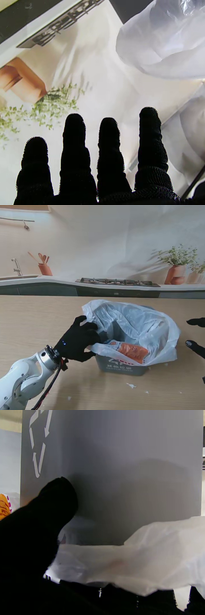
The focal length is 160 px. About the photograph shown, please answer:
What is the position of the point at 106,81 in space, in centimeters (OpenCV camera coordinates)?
(1.5, -7.7, 57.0)

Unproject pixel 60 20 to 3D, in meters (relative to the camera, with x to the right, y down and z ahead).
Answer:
(-0.139, -0.274, 0.536)

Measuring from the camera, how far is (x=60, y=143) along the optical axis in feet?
1.773

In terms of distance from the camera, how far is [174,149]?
79.7 centimetres

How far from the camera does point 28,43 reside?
1.681 ft

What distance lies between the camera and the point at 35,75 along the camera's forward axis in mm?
518

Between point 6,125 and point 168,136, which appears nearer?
point 6,125

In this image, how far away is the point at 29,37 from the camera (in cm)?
51.2

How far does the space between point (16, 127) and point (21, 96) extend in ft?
0.315

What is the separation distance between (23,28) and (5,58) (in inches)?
4.27

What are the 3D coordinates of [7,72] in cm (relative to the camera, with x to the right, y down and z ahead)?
(-28.4, -9.2, 50.0)

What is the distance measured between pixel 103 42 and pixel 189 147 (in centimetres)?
70.6

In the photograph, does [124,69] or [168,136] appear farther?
[168,136]

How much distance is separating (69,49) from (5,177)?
45.7 cm

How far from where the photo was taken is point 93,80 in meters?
0.561

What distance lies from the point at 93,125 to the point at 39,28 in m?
0.362

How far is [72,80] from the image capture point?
0.544m

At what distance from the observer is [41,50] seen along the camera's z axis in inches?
20.52

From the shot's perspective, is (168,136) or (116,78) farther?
(168,136)

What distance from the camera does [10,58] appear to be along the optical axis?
50.1cm

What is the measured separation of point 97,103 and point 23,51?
0.930 feet
